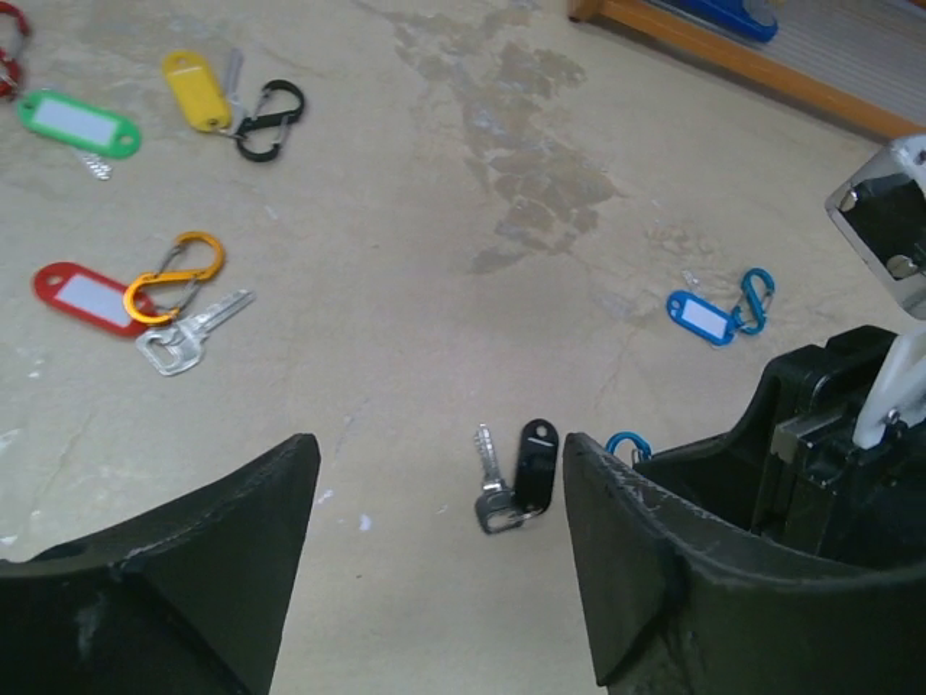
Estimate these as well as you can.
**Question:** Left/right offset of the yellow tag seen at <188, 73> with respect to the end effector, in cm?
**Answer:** left 13.2 cm

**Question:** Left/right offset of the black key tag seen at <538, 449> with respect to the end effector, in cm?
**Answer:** right 4.4 cm

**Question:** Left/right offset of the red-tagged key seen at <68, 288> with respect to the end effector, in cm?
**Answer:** left 16.3 cm

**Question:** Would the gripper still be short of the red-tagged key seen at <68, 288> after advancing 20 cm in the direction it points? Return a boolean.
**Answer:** false

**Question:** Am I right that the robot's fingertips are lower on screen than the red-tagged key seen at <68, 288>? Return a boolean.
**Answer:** true

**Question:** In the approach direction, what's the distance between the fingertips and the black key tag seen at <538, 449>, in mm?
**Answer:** roughly 76 mm

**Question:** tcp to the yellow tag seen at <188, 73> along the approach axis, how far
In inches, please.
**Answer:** roughly 8.4 in

